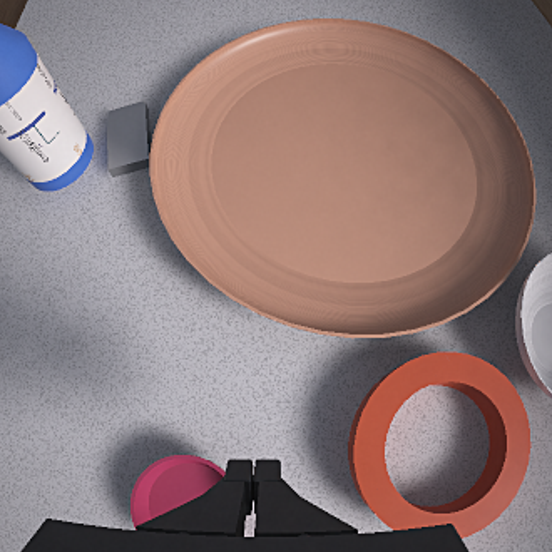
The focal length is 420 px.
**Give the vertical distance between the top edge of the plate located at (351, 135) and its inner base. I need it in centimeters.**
approximately 2.1cm

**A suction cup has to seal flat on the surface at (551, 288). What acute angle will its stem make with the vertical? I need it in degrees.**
approximately 35 deg

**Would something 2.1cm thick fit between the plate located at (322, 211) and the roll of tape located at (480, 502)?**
no

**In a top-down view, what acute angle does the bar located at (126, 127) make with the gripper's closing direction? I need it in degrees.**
approximately 79 deg

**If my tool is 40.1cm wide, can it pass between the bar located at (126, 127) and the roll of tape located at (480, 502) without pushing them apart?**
no

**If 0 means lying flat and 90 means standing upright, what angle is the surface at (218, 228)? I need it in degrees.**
approximately 16 deg

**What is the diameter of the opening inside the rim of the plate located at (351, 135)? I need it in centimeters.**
approximately 27.3cm

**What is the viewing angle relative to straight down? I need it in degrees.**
approximately 20 deg

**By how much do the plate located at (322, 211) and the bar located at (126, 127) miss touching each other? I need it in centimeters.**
approximately 1.2cm

